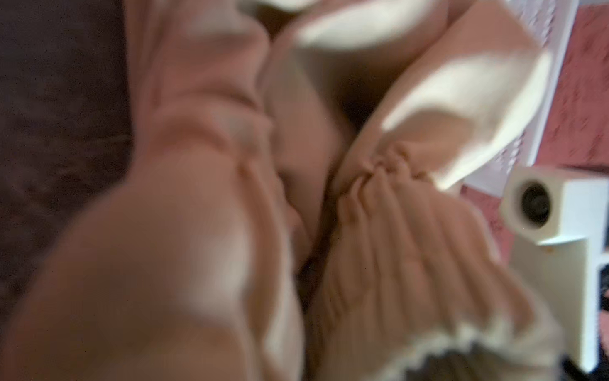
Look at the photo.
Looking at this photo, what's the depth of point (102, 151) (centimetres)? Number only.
4.8
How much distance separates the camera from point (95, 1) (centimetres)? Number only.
4.4
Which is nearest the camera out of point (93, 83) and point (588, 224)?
point (93, 83)
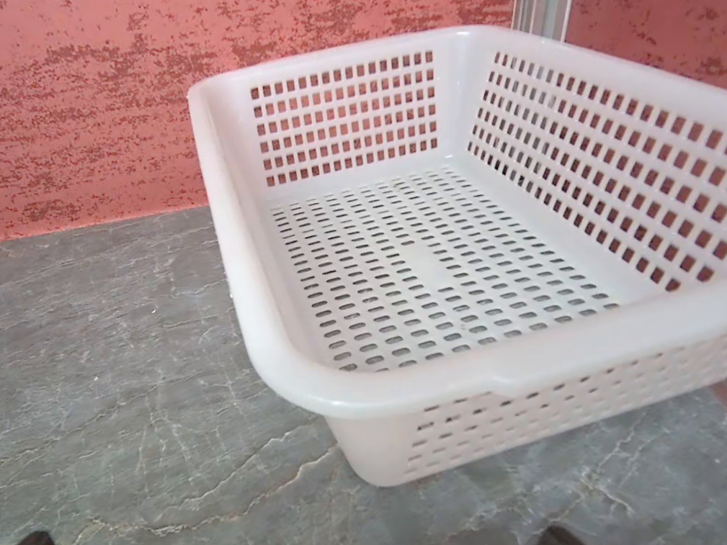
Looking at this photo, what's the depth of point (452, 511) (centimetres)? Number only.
21.6
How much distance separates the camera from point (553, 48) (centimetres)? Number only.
37.0
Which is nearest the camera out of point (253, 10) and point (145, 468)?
point (145, 468)
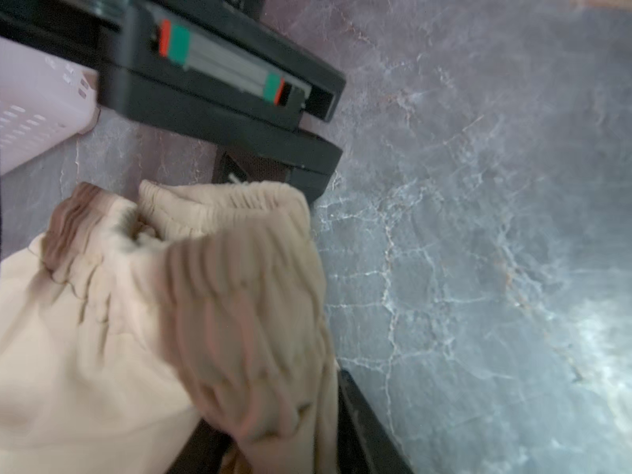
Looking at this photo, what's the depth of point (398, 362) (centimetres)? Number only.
9.7
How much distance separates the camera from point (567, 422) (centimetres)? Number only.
8.1
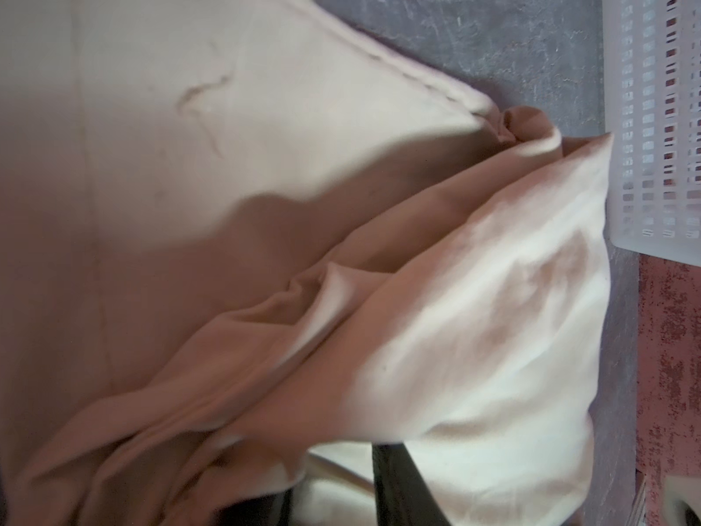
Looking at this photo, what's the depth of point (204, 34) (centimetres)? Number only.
7.2
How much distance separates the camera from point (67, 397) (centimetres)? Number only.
6.3
